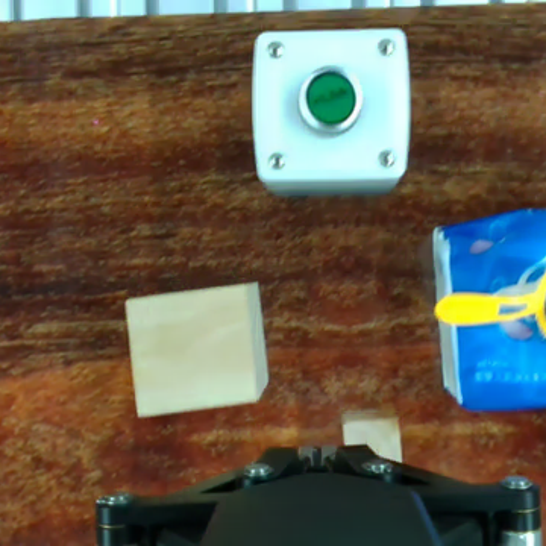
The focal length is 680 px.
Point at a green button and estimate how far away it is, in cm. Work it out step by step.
Location: (332, 96)
Edge pixels: (313, 80), (349, 116)
Size in the image = sqrt((349 - 313)^2 + (116 - 80)^2) = 51 px
Actual size: about 2.4 cm
Distance = focal length * actual size / size in the image = 680 * 2.4 / 51 = 32.0 cm
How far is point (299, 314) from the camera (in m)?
0.407
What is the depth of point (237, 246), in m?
0.406
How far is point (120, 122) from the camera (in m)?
0.405
